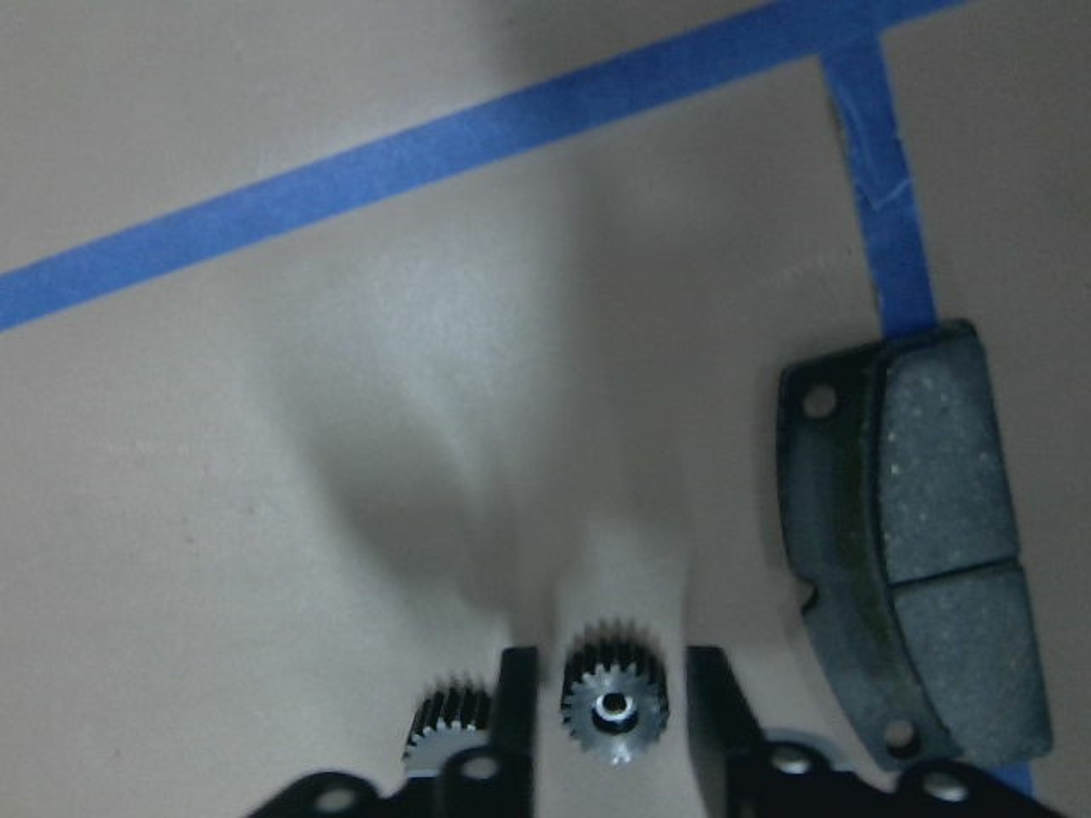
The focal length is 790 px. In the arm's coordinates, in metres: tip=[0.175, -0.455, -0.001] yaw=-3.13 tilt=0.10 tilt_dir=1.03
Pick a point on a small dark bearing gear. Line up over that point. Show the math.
Small dark bearing gear: pixel (616, 699)
Going straight down, the gripper lands at: (611, 695)
Gap right in the picture ≈ 0.001 m
Gap up in the picture ≈ 0.001 m
Picture right, in the arm's axes = (cos(yaw), sin(yaw)) = (cos(-3.13), sin(-3.13)) = (-1.000, -0.012)
Picture up, in the arm's axes = (-sin(yaw), cos(yaw)) = (0.012, -1.000)
Move = gap right × picture right + gap up × picture up = 0.001 × (-1.000, -0.012) + 0.001 × (0.012, -1.000) = (-0.001, -0.001) m
New position = tip + move = (0.175, -0.455) + (-0.001, -0.001) = (0.174, -0.456) m
Length of the move = √((-0.001)² + (-0.001)²) = 0.001 m
Lined up before moving (within 0.02 m)? 0.001 < 0.02, so yes
